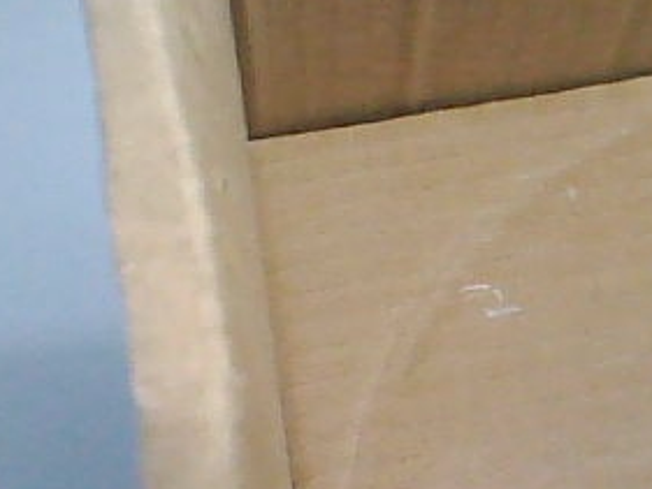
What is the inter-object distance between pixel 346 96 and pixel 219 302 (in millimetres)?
211

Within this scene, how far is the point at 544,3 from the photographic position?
0.888ft

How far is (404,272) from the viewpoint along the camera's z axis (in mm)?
297

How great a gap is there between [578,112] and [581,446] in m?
0.09

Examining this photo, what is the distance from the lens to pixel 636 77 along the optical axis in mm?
310

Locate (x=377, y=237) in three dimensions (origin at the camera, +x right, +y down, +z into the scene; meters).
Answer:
(0.013, -0.002, 0.299)

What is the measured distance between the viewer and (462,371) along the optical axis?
0.28 metres

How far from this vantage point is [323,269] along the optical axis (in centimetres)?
29.3

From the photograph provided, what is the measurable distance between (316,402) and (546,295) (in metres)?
0.07

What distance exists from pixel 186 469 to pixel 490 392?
206 mm

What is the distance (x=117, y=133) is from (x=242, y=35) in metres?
0.17

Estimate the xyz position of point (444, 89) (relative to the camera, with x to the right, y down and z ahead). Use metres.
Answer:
(0.030, -0.040, 0.295)

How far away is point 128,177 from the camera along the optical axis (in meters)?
0.09

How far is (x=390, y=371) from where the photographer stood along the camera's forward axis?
28.5 cm

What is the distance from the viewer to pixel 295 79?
277 mm

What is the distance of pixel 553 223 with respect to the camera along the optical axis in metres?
0.30

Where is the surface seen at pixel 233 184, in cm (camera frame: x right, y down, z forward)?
(-0.9, -0.6, 11.0)
